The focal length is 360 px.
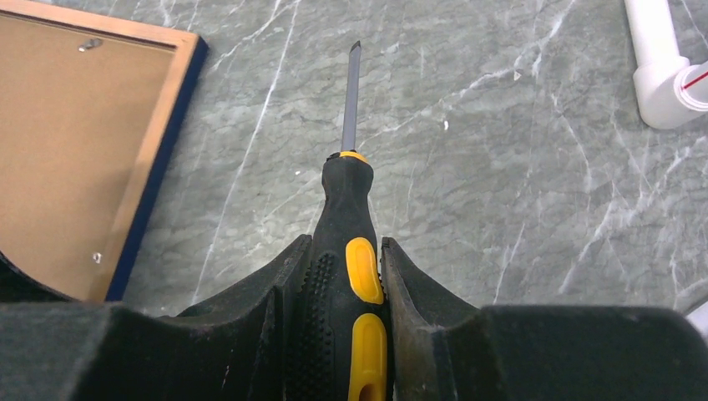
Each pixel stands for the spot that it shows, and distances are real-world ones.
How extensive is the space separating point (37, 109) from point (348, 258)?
37.5 centimetres

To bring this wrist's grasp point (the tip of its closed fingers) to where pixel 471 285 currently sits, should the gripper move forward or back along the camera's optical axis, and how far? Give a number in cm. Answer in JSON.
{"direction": "forward", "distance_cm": 12.8}

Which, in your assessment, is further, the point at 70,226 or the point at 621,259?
the point at 70,226

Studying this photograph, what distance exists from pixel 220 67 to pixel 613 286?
0.371 m

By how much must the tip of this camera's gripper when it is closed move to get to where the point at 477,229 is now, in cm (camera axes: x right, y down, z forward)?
(9.7, 0.5, 13.5)

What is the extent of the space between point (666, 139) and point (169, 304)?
420mm

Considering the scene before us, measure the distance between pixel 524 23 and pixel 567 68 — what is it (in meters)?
0.053

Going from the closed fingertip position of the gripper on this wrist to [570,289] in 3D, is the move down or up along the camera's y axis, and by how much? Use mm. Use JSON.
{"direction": "down", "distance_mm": 50}

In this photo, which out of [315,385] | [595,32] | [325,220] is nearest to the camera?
[315,385]

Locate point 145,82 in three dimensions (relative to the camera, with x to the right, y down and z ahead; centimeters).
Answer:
(-19.2, -10.4, 32.1)

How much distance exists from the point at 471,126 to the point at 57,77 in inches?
14.77

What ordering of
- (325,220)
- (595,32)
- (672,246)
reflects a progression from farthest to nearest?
1. (595,32)
2. (672,246)
3. (325,220)

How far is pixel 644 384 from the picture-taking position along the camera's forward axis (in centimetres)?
2.9

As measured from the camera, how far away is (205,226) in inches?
11.97

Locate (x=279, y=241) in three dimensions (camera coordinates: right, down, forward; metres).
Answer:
(-0.066, 0.035, 0.296)

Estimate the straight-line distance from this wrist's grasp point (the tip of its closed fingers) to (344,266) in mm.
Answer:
42

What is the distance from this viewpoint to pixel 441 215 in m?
0.288

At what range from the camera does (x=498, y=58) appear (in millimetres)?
306

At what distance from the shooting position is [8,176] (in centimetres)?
31.6

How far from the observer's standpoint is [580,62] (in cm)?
29.9

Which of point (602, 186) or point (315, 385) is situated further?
point (602, 186)

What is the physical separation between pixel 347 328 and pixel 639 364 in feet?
0.240

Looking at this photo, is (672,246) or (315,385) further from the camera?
(672,246)

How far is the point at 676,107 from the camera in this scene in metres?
0.247

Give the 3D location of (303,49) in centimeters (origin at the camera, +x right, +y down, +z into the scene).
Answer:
(-5.1, -13.3, 32.3)

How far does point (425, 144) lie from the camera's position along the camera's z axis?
29.9 cm

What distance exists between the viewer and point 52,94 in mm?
326
